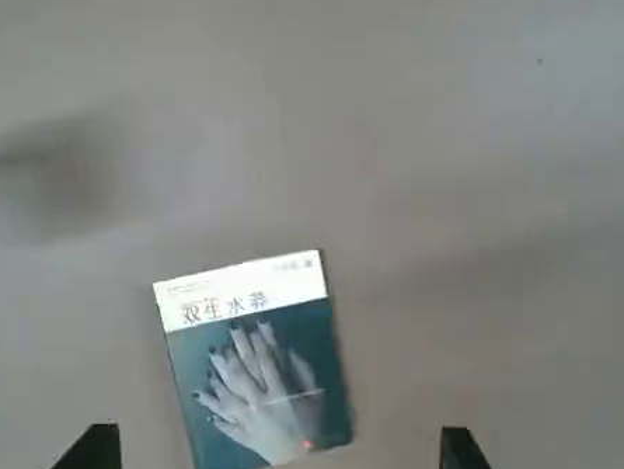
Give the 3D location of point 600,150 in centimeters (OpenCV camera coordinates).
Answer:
(29.1, -8.4, 54.9)

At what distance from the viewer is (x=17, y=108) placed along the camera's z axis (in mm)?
537

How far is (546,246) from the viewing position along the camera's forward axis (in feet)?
1.827

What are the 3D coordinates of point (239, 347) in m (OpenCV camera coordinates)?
(-0.072, 0.112, 0.538)

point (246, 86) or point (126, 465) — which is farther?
point (126, 465)

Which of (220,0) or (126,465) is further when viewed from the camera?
(126,465)

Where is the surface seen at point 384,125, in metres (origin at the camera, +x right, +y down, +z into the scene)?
(0.072, -0.107, 0.544)

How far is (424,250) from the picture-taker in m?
0.557

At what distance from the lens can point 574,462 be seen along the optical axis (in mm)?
578

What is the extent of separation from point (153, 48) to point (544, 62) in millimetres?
383

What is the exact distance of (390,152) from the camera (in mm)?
547

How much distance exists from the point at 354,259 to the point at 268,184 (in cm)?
11.5

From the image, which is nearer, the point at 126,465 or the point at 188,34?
the point at 188,34

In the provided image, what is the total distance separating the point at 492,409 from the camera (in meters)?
0.572

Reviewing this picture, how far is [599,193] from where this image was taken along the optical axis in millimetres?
552

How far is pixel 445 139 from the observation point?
1.792 ft

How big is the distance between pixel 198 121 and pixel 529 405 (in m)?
0.453

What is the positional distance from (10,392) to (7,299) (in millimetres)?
100

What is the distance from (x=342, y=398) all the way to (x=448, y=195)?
9.18 inches

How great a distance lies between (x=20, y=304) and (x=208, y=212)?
217mm

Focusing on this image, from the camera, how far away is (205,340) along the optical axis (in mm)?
532
